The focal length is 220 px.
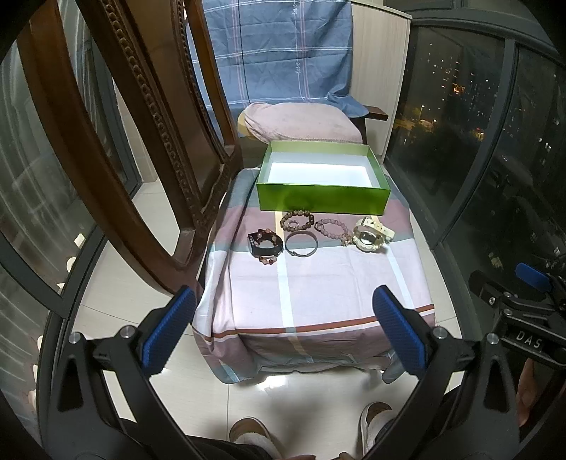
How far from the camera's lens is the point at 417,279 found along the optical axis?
0.33 meters

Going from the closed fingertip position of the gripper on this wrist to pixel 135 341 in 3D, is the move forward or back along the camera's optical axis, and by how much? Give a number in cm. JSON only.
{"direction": "back", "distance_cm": 7.2}

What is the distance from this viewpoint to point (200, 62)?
1.087 ft

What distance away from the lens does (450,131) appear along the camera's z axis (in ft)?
2.33

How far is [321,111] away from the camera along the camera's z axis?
0.73 m

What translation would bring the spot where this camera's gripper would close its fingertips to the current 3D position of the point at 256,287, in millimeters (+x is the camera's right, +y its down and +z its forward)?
(-41, 66, 209)

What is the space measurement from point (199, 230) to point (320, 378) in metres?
0.59

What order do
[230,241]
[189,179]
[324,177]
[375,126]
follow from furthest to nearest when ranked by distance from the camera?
[375,126]
[324,177]
[230,241]
[189,179]

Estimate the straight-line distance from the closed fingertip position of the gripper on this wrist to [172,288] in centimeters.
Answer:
16.6

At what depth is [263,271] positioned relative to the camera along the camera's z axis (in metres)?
0.36

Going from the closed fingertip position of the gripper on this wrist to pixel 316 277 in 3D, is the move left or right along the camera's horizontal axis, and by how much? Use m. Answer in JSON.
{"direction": "right", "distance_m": 0.056}

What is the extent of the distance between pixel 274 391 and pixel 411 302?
503mm

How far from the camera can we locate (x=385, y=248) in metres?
0.39

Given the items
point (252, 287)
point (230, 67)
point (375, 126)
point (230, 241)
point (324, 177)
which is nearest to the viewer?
point (252, 287)

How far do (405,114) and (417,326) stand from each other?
1.42m

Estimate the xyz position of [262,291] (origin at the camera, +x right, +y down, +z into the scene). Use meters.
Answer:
(-0.032, 0.105, 0.335)

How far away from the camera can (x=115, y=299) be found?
708 mm

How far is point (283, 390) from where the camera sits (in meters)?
0.53

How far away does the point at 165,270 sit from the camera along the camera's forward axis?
21.7cm

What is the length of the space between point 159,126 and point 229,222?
228mm

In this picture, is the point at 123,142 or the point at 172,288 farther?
the point at 123,142

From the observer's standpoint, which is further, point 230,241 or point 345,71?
point 345,71

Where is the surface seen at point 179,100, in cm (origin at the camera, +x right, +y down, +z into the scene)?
(-15.1, -18.2, 25.5)

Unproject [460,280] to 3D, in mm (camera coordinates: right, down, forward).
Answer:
(755, 235, 674)

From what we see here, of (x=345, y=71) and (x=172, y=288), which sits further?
(x=345, y=71)

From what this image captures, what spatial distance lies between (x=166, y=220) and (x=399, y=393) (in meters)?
1.28

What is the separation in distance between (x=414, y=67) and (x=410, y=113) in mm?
307
